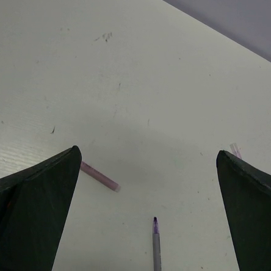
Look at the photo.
Q1. Forward gap along the tool axis between gripper tips and the red pen located at (99, 176)? Report lengths in mm. A rough figure will do.
A1. 99 mm.

Q2. Where does the red pen located at (99, 176) sit laterally compared with the fingertips? Report lengths in mm. A rough figure will do.
A2. Left by 89 mm.

Q3. What's the sideways correction so the jaws line up with the grey pen located at (157, 244)? Report lengths in mm. A rough figure will do.
A3. Right by 5 mm.

Q4. By how much should the gripper move forward to bring its tips level with the grey pen located at (157, 244)? Report lengths in mm. A rough figure will do.
A4. 17 mm.

